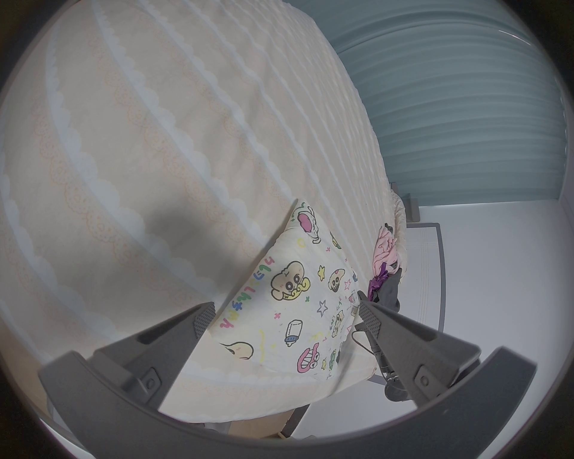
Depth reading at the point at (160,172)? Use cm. The camera is 9.9 cm from the point at (160,172).
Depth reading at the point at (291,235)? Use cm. The camera is 16.2 cm from the point at (291,235).
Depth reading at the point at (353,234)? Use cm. The camera is 38.9 cm from the point at (353,234).
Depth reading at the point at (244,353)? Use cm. The camera is 11.2 cm from the point at (244,353).
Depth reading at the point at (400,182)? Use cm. The camera is 141.6 cm from the point at (400,182).
